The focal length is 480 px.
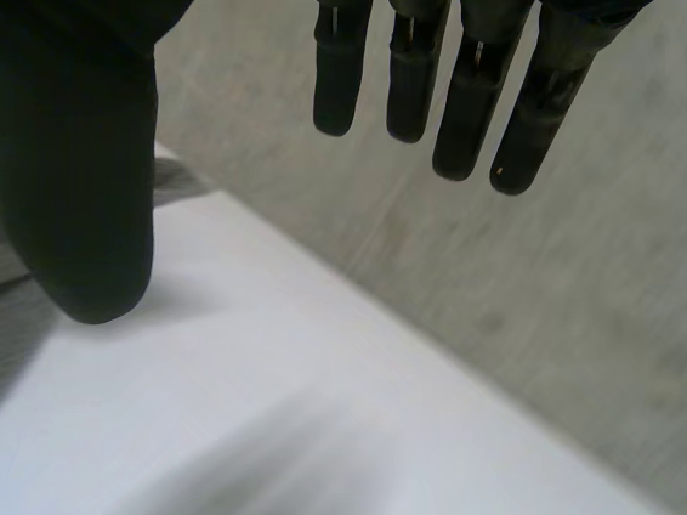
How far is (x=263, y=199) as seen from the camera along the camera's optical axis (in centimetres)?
77.3

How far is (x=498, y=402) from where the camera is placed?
608mm

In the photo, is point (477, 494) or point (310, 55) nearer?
point (477, 494)

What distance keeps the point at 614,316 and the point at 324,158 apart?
0.44m

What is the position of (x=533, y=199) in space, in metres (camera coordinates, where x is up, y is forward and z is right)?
(0.072, 0.604, 0.238)

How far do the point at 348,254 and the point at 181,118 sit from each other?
1.303 feet

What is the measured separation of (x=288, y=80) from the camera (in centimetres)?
74.0

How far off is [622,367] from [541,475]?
16.7 centimetres

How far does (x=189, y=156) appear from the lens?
32.73 inches

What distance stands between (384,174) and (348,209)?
7.4 centimetres

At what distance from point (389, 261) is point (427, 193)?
0.11 meters

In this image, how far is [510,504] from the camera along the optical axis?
18.23 inches

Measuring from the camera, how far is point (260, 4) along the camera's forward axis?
0.75 m

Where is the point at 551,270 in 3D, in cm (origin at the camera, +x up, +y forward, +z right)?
(-1.6, 60.1, 25.9)

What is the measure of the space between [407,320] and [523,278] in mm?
168

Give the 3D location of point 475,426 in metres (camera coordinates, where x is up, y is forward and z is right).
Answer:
(-0.191, 0.540, 0.148)

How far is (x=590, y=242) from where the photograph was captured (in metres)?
0.58

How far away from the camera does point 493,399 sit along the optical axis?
0.61m

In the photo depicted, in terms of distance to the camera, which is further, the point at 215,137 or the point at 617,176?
the point at 215,137

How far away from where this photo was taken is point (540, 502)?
0.48 metres
